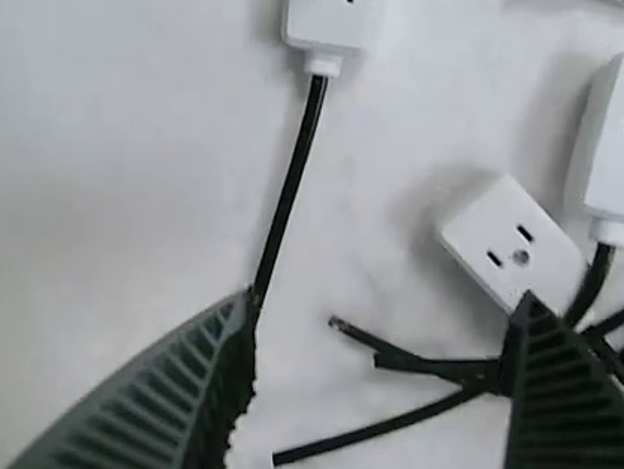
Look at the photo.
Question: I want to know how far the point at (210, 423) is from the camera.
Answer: about 9.7 cm

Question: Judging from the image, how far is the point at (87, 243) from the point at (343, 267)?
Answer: about 9.2 cm

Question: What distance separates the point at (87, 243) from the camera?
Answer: about 24.2 cm

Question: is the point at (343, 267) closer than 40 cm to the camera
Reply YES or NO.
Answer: YES

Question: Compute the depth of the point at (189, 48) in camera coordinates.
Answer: about 22.5 cm

